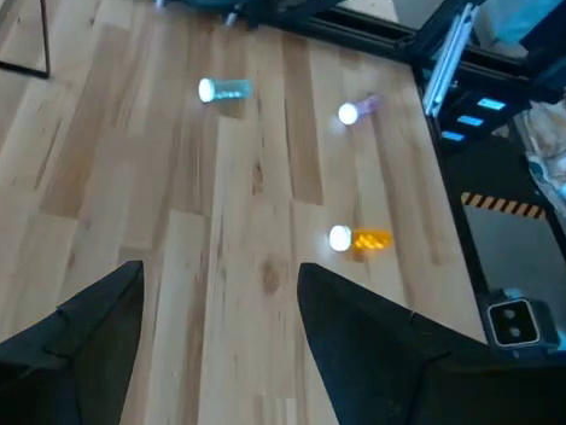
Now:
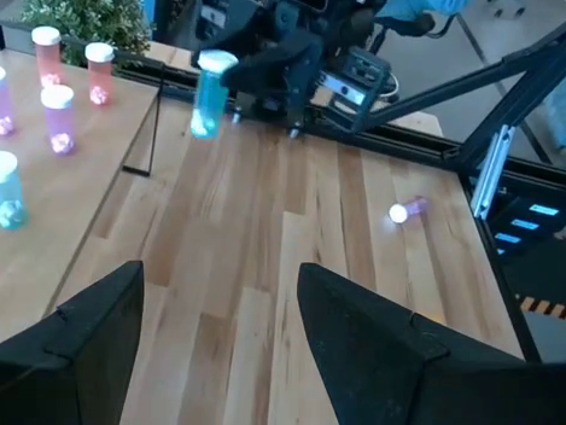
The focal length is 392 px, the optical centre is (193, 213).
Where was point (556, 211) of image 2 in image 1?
[503, 105]
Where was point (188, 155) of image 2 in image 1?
[100, 49]
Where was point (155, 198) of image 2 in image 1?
[57, 107]
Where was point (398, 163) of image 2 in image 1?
[349, 54]
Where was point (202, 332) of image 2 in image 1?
hidden
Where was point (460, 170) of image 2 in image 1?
[413, 62]
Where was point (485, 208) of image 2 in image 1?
[437, 104]
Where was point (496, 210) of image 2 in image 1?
[446, 106]
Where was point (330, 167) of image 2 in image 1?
[273, 60]
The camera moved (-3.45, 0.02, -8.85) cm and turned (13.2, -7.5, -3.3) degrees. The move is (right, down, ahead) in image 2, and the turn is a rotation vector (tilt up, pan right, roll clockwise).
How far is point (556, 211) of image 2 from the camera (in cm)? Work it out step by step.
In image 1: (503, 105)
Lens distortion: too large to triangulate
Estimated depth ≈ 71.3 cm
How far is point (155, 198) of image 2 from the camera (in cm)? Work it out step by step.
In image 1: (57, 107)
Lens distortion: small
Corrected for the turn = (57, 107) rotated by (-13.2, 7.5, 3.3) degrees = (119, 196)
Parallax in x = 119 - 155 = -36 px
Pixels from centre = 119 - 193 = -74 px
Depth = (focal length × move right - pixels from centre × move ahead) / parallax = (392 × (-3.45) - (-74) × (-8.85)) / (-36) = (-1352.4 - 654.9) / (-36) = -2007.3 / (-36) = 55.8 cm
